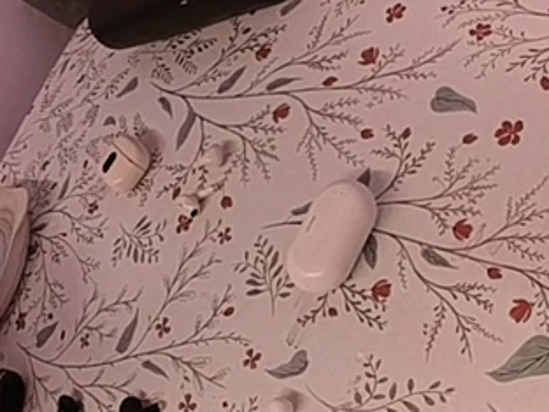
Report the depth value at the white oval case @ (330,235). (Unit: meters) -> 0.319
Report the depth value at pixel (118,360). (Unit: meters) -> 0.409
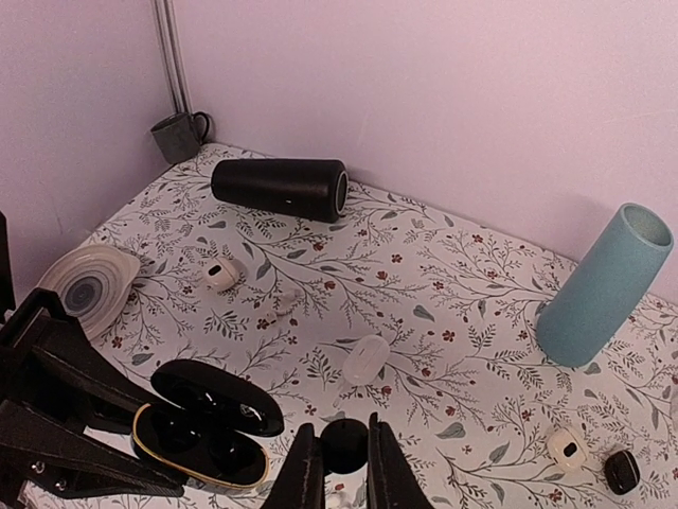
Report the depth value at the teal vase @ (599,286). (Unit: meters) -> 0.315
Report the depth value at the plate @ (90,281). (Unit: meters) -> 0.470
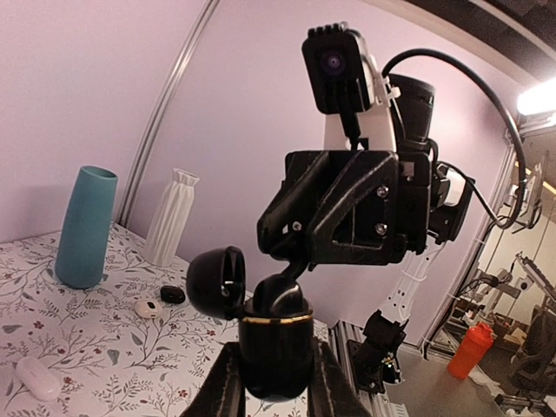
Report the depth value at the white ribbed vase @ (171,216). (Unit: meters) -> 0.670
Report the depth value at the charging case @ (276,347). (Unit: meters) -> 0.072
